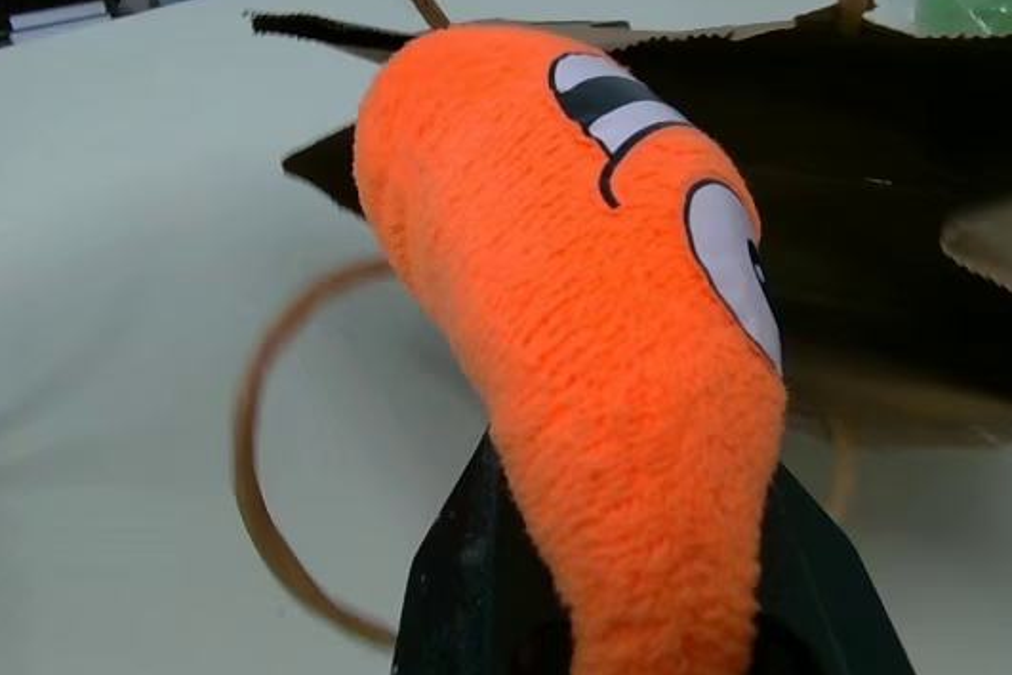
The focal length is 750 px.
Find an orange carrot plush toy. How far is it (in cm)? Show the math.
Location: (572, 231)
Endpoints: (492, 433), (775, 325)
Apparent span = sqrt((775 - 492)**2 + (433 - 325)**2) = 303 px
Physical span ~ 2.7 cm
Distance = focal length * physical span / apparent span = 750 * 2.7 / 303 = 6.7 cm
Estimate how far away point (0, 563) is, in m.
0.225
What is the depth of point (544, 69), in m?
0.084
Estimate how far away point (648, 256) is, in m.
0.066
